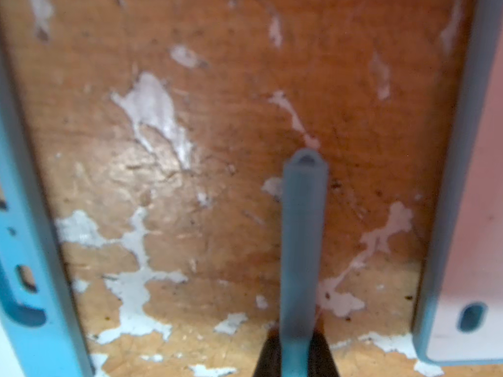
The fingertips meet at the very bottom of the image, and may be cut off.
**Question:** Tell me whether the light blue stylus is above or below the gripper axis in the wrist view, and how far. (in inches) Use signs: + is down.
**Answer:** -2.3

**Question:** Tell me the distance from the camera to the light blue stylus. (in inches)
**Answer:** 2.5

